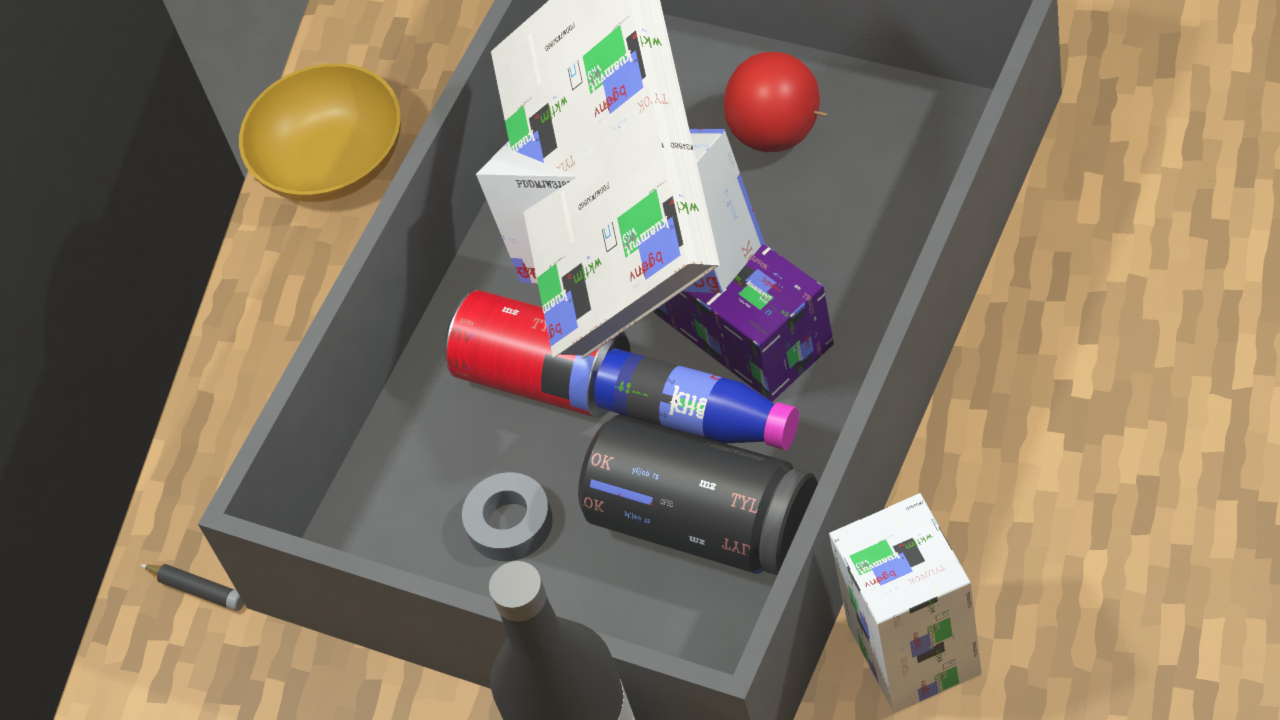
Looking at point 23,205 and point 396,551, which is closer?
point 396,551

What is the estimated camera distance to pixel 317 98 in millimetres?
2158

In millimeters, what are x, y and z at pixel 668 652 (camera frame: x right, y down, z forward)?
(19, 199, 1852)

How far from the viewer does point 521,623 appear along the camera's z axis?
1563 mm

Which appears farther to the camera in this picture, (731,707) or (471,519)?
(471,519)

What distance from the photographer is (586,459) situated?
6.104 ft

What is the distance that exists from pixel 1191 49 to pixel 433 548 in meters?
0.690

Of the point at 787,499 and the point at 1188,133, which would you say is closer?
the point at 787,499

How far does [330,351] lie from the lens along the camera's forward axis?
6.286 feet

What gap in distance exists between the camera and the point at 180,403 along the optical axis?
2.036 meters

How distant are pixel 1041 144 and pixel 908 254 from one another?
0.139 m

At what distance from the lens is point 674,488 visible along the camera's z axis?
1834mm

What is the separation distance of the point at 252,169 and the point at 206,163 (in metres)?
0.537

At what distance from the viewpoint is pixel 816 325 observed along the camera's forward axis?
1.932 metres

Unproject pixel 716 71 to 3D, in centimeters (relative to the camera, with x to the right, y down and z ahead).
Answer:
(6.0, -22.5, 212.7)

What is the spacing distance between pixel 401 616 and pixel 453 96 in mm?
409

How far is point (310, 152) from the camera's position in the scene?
7.039 ft
